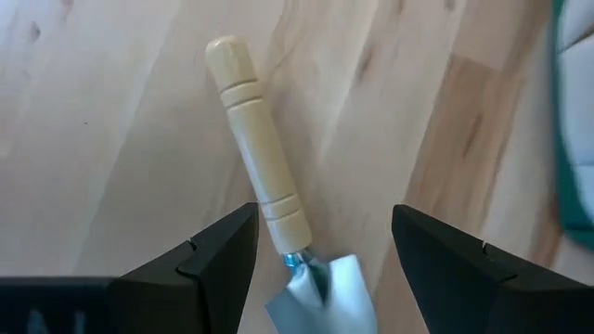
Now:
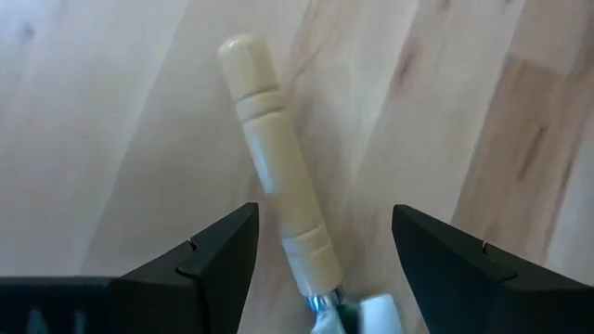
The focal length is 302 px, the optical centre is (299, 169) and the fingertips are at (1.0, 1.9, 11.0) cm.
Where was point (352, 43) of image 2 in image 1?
[320, 43]
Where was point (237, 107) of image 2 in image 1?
[221, 95]
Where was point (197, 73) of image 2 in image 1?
[186, 67]
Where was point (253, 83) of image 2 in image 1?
[236, 75]
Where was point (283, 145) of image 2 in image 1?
[261, 127]
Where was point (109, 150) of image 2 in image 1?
[107, 138]
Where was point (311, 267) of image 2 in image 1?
[285, 229]
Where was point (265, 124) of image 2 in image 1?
[247, 110]
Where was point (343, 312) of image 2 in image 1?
[315, 271]
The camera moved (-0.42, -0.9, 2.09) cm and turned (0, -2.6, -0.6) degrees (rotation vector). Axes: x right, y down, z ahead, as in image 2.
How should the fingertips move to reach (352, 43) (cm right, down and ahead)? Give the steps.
Same point in image 1: (320, 43)
Lens distortion: small
With the camera's turn undone = (320, 43) rotated by (0, 2.6, 0.6) degrees = (335, 43)
Shift in x = 335 - 352 = -17 px
Pixels from centre = 335 - 299 = 36 px
Depth = (focal length * move right - pixels from centre * move ahead) / shift = (302 * (-0.42) - 36 * 2.09) / (-17) = (-126.84 - 75.24) / (-17) = -202.08 / (-17) = 11.9 cm
Right of the camera = (x - centre x) * depth / focal length = (352 - 299) * 11.9 / 302 = 2.1 cm
Down from the camera = (y - centre y) * depth / focal length = (43 - 169) * 11.9 / 302 = -5.0 cm
Offset = (right, down, depth) - fingertips = (2.1, -5.0, 11.9) - (1.0, 1.9, 11.0) = (1.1, -6.9, 0.9) cm
If I closed now, would that point be between the fingertips? no
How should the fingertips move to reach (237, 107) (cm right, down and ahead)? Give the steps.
Same point in image 1: (221, 95)
Lens distortion: small
With the camera's turn undone = (221, 95) rotated by (0, 2.6, 0.6) degrees = (236, 95)
Shift in y = 95 - 107 = -12 px
Pixels from centre = 95 - 169 = -74 px
Depth = (focal length * move down - pixels from centre * move ahead) / shift = (302 * (-0.9) - (-74) * 2.09) / (-12) = (-271.8 - (-154.66)) / (-12) = -117.14 / (-12) = 9.8 cm
Right of the camera = (x - centre x) * depth / focal length = (237 - 299) * 9.8 / 302 = -2.0 cm
Down from the camera = (y - centre y) * depth / focal length = (107 - 169) * 9.8 / 302 = -2.0 cm
Offset = (right, down, depth) - fingertips = (-2.0, -2.0, 9.8) - (1.0, 1.9, 11.0) = (-3.0, -3.9, -1.2) cm
If I closed now, would that point be between the fingertips? no
